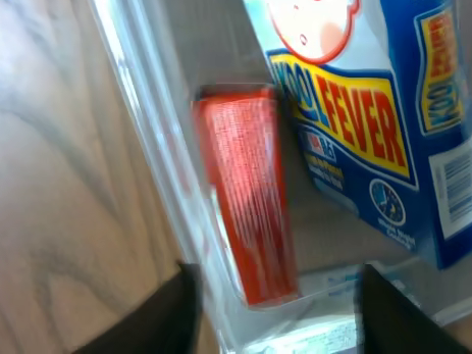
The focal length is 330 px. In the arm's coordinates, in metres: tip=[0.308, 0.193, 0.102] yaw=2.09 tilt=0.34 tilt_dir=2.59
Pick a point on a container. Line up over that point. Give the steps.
Container: at (182, 46)
Going straight down, the gripper lands at: (223, 178)
Error right in the picture ~ -0.018 m
Error up in the picture ~ 0.075 m
Picture right, in the arm's axes = (cos(yaw), sin(yaw)) = (cos(2.09), sin(2.09)) = (-0.496, 0.868)
Picture up, in the arm's axes = (-sin(yaw), cos(yaw)) = (-0.868, -0.496)
Move = error right * picture right + error up * picture up = -0.018 * (-0.496, 0.868) + 0.075 * (-0.868, -0.496) = (-0.056, -0.053) m
Goal = tip + move = (0.308, 0.193) + (-0.056, -0.053) = (0.252, 0.140) m
Length of the move = sqrt((-0.056)**2 + (-0.053)**2) = 0.077 m
Lined up before the move (within 0.02 m)? 0.077 >= 0.02, so no
